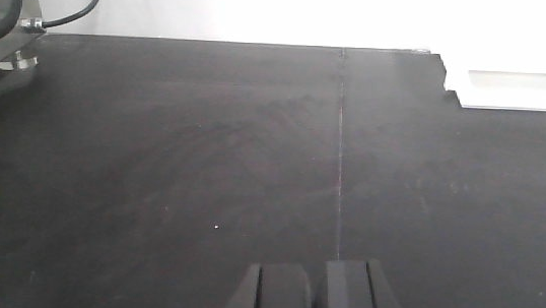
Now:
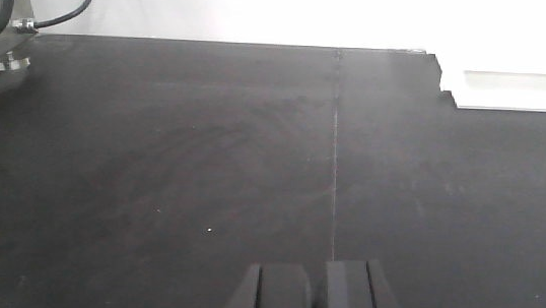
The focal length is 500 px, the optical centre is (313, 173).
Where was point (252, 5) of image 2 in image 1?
[257, 5]
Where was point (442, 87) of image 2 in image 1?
[447, 87]
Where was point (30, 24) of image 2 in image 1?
[39, 24]
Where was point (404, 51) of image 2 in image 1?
[409, 51]
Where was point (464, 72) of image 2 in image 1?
[469, 72]
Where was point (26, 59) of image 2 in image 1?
[34, 58]
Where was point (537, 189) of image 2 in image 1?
[541, 188]
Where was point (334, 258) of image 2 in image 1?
[338, 256]
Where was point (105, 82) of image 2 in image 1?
[112, 81]
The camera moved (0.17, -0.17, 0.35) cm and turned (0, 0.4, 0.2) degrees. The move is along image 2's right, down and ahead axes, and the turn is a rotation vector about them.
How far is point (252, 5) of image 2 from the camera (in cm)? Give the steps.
Match in image 1: (257, 5)
Lens distortion: small
Without the rotation = (257, 5) rotated by (0, -0.4, -0.2) degrees = (253, 5)
Shift in x = 253 − 252 = 1 px, too small to triangulate
Estimated depth ≈ 72.6 cm
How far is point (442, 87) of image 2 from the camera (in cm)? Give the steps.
Match in image 1: (447, 87)
Lens distortion: small
Without the rotation = (447, 87) rotated by (0, -0.4, -0.2) degrees = (443, 87)
Shift in x = 443 − 442 = 1 px, too small to triangulate
Estimated depth ≈ 60.4 cm
